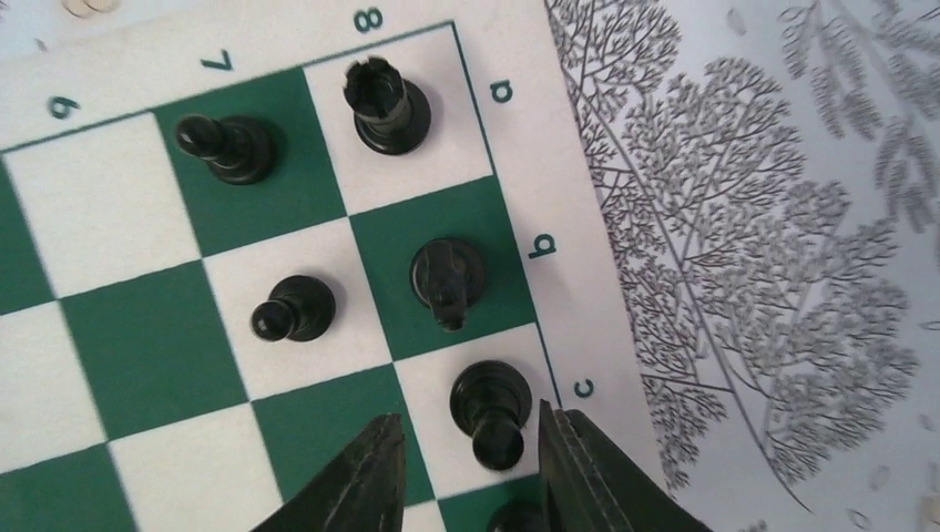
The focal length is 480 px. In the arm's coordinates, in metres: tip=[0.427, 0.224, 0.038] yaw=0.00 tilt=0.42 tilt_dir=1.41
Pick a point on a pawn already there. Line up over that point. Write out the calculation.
Pawn already there: at (230, 141)
Where the gripper would land: (481, 439)
Offset right in the picture: about -0.052 m
Offset up in the picture: about 0.061 m
Picture right, in the arm's axes = (cos(yaw), sin(yaw)) = (cos(0.00), sin(0.00)) = (1.000, 0.000)
Picture up, in the arm's axes = (-sin(yaw), cos(yaw)) = (0.000, 1.000)
Move = offset right * picture right + offset up * picture up = -0.052 * (1.000, 0.000) + 0.061 * (0.000, 1.000) = (-0.052, 0.061) m
Goal = tip + move = (0.427, 0.224) + (-0.052, 0.061) = (0.375, 0.285) m
Distance to move = sqrt((-0.052)^2 + 0.061^2) = 0.080 m
Lined up before moving (within 0.02 m)? 0.080 >= 0.02, so no
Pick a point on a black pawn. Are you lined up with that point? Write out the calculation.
Black pawn: at (292, 316)
Where the gripper would land: (481, 439)
Offset right in the picture: about -0.038 m
Offset up in the picture: about 0.025 m
Picture right, in the arm's axes = (cos(yaw), sin(yaw)) = (cos(0.00), sin(0.00)) = (1.000, 0.000)
Picture up, in the arm's axes = (-sin(yaw), cos(yaw)) = (0.000, 1.000)
Move = offset right * picture right + offset up * picture up = -0.038 * (1.000, 0.000) + 0.025 * (0.000, 1.000) = (-0.038, 0.025) m
Goal = tip + move = (0.427, 0.224) + (-0.038, 0.025) = (0.389, 0.249) m
Distance to move = sqrt((-0.038)^2 + 0.025^2) = 0.045 m
Lined up (within 0.02 m)? 0.045 >= 0.02, so no
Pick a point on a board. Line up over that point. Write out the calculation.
Board: at (174, 420)
Where the gripper would land: (481, 439)
Offset right in the picture: about -0.075 m
Offset up in the picture: about -0.004 m
Picture right, in the arm's axes = (cos(yaw), sin(yaw)) = (cos(0.00), sin(0.00)) = (1.000, 0.000)
Picture up, in the arm's axes = (-sin(yaw), cos(yaw)) = (0.000, 1.000)
Move = offset right * picture right + offset up * picture up = -0.075 * (1.000, 0.000) + (-0.004) * (0.000, 1.000) = (-0.075, -0.004) m
Goal = tip + move = (0.427, 0.224) + (-0.075, -0.004) = (0.352, 0.220) m
Distance to move = sqrt((-0.075)^2 + (-0.004)^2) = 0.075 m
Lined up before moving (within 0.02 m)? 0.075 >= 0.02, so no
